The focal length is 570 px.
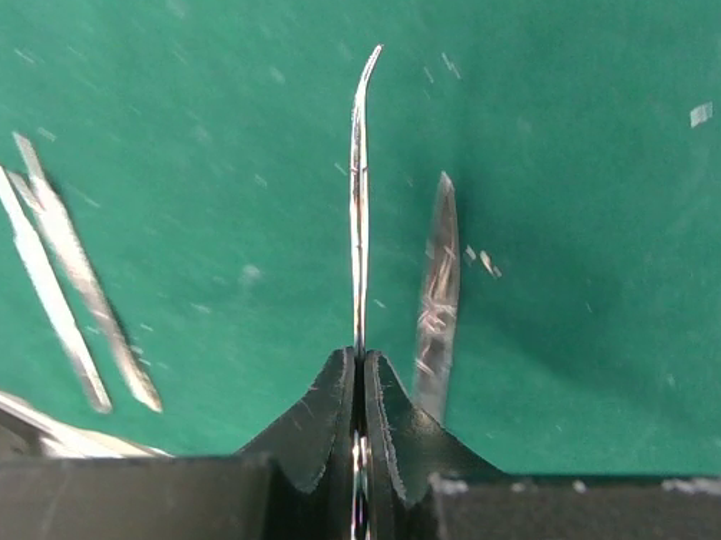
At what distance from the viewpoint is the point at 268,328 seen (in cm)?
20.6

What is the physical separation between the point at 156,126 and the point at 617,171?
0.463 feet

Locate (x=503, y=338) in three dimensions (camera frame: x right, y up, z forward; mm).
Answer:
(43, -21, 167)

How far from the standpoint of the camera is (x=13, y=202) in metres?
0.238

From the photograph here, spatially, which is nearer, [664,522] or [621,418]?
[664,522]

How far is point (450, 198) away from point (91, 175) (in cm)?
13.8

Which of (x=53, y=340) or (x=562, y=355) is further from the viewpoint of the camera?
(x=53, y=340)

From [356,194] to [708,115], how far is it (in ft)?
0.291

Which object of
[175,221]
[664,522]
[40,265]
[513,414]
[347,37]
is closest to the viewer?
[664,522]

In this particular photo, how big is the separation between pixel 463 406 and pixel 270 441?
0.110 m

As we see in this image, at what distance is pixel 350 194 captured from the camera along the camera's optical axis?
0.548ft

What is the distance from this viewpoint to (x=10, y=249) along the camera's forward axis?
254 millimetres

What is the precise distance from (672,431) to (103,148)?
207 mm

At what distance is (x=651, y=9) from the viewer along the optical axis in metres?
0.119

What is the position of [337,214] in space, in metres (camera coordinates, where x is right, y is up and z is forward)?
(-0.007, 0.017, 0.173)

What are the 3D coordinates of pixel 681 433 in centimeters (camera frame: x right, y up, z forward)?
(9.1, -4.6, 15.6)

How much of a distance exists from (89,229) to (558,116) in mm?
180

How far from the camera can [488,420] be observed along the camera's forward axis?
0.181 m

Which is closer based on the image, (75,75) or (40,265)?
(75,75)

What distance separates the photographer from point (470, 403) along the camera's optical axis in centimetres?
18.1

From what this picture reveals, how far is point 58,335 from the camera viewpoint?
0.268m

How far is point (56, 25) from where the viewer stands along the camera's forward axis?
0.188m

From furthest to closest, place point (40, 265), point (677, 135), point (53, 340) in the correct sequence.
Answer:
point (53, 340) → point (40, 265) → point (677, 135)
